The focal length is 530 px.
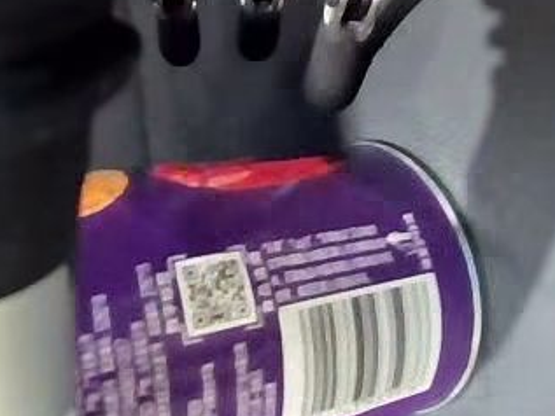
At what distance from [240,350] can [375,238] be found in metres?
0.047

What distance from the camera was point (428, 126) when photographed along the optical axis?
0.529ft

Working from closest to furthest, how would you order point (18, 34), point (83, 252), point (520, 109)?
point (18, 34)
point (83, 252)
point (520, 109)

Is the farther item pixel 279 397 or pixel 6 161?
pixel 279 397

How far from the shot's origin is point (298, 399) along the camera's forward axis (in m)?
0.120

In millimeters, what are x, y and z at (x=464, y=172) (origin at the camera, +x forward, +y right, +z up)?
(155, 49, 10)

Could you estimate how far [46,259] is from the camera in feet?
0.212

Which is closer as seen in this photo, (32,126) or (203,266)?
(32,126)

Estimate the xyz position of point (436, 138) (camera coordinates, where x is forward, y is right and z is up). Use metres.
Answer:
(0.160, 0.044, 0.020)

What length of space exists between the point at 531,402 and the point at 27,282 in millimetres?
136

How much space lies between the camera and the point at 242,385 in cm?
11.1

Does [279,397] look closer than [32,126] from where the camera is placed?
No

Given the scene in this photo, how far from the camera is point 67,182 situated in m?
0.061

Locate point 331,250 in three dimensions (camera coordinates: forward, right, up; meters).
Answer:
(0.130, 0.012, -0.010)

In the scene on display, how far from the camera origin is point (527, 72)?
0.142m

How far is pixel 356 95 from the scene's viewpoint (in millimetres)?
178

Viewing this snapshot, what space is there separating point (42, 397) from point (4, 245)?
0.089 feet

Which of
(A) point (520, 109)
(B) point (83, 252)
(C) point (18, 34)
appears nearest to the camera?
(C) point (18, 34)

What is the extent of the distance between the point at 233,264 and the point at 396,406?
60 mm

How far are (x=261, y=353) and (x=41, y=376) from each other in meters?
0.051

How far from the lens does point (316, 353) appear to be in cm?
12.1

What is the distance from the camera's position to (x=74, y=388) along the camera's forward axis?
0.265ft

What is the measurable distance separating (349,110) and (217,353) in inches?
4.10
